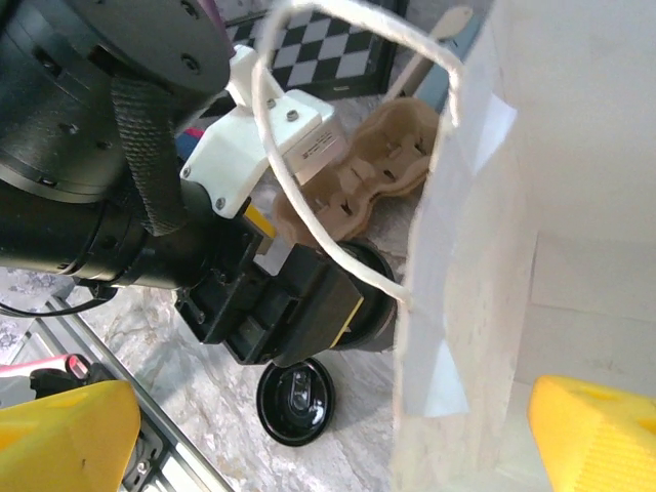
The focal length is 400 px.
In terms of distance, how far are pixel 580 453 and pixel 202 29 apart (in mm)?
150

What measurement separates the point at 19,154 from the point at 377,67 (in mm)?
475

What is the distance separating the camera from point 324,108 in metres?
0.201

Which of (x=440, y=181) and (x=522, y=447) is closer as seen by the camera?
(x=440, y=181)

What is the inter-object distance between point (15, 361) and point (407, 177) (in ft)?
2.387

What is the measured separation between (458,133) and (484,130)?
0.98 inches

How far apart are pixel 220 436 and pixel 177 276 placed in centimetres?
33.3

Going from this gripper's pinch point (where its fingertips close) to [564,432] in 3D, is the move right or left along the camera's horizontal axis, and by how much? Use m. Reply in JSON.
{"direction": "right", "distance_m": 0.047}

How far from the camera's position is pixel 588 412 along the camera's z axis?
0.074 metres

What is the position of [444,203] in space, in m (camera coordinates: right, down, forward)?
(0.044, -0.016, 0.152)

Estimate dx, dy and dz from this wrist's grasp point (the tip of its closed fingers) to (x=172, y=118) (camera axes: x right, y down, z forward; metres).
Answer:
(-0.046, -0.072, 0.021)

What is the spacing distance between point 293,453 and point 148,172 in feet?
1.200

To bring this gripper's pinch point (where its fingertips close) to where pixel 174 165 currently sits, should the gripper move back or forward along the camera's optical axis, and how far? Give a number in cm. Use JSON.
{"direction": "forward", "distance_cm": 3.7}

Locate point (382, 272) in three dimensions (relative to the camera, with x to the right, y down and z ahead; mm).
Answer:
(41, 20, 312)

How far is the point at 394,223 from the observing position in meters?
0.456

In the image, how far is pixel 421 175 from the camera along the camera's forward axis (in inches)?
16.15

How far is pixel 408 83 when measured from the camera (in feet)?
1.583

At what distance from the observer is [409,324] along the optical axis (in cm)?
13.0

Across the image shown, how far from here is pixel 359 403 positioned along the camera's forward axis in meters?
0.395

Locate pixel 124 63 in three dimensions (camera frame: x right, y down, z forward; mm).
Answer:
(-50, -45, 97)

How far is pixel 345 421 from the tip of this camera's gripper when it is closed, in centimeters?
33.2

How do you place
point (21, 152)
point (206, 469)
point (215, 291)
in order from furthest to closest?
point (206, 469) > point (215, 291) > point (21, 152)

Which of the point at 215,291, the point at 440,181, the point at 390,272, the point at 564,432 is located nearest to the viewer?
the point at 564,432

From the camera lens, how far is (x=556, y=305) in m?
0.351

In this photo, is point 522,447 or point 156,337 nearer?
point 522,447

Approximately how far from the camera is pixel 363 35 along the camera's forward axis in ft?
1.781
